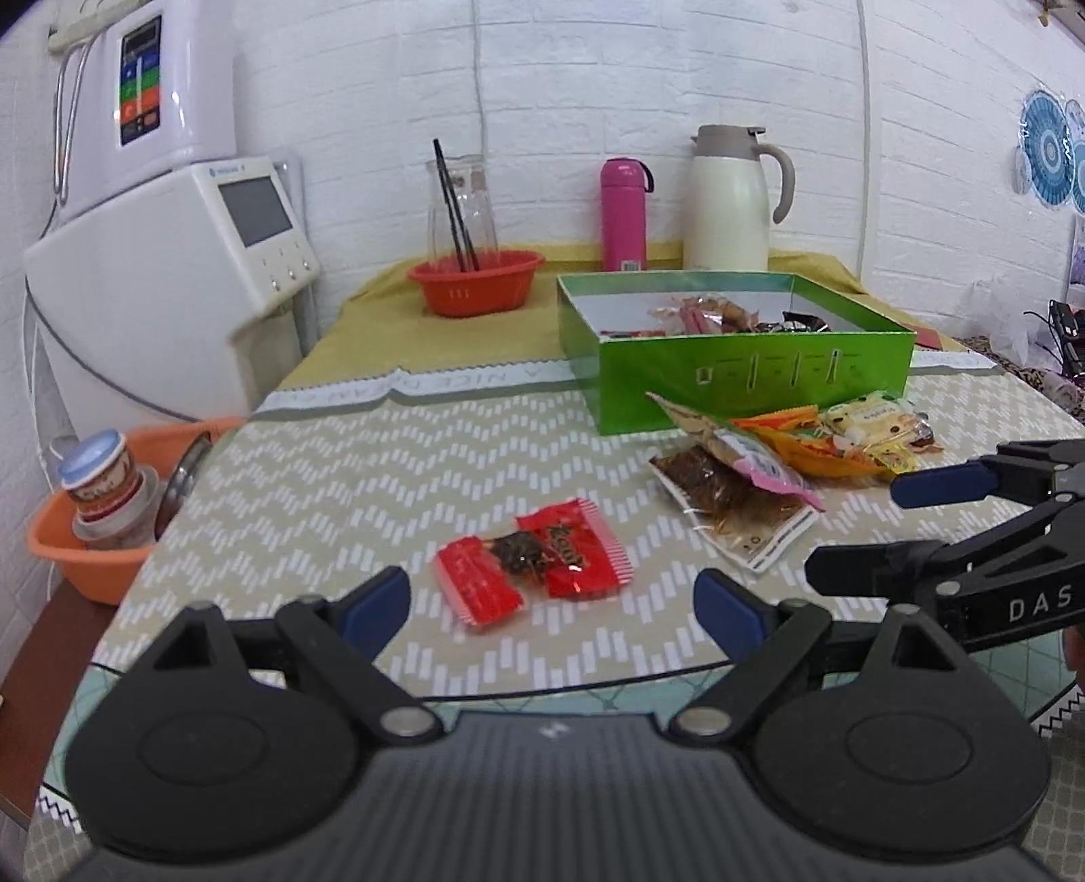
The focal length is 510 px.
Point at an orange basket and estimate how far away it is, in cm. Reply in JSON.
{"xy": [495, 289], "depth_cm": 60.2}
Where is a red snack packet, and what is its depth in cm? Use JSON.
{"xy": [585, 555], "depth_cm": 23.7}
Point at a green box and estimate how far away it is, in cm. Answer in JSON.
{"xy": [732, 374], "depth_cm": 33.7}
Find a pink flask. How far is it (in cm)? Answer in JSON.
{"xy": [627, 179], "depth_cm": 63.4}
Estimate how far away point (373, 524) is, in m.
0.278
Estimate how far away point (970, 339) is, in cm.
81.1
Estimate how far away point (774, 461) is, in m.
0.266
